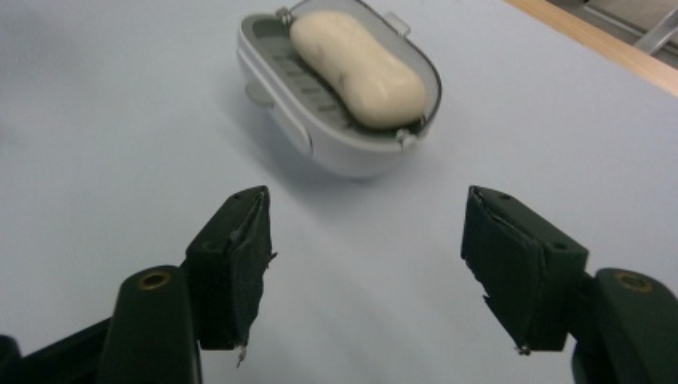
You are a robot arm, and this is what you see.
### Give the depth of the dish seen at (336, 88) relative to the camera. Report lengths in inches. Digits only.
7.5

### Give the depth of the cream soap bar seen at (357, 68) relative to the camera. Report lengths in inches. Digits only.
7.2

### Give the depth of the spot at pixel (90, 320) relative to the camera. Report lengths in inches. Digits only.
7.2

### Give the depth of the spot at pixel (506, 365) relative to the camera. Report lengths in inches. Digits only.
6.8

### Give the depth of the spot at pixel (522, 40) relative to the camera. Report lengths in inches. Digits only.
11.2

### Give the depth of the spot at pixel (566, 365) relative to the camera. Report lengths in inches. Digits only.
6.8

